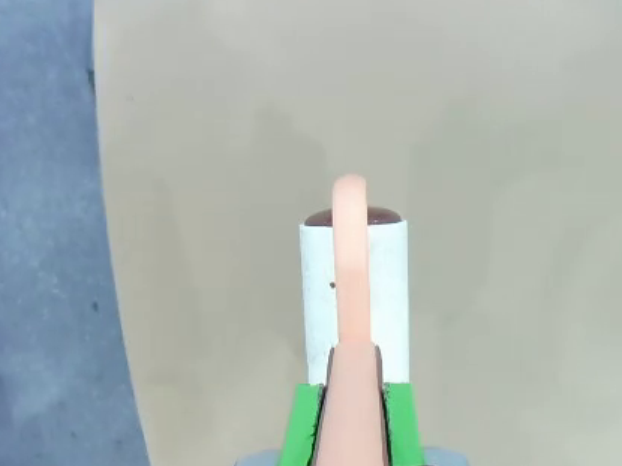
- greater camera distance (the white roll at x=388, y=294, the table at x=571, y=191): The table
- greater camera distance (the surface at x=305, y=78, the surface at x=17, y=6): The surface at x=17, y=6
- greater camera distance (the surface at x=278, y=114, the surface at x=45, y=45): The surface at x=45, y=45
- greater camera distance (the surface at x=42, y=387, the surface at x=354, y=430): The surface at x=42, y=387
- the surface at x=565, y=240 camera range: 14.8 in
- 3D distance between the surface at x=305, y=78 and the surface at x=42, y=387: 42.8 in
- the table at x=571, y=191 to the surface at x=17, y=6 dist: 53.7 in
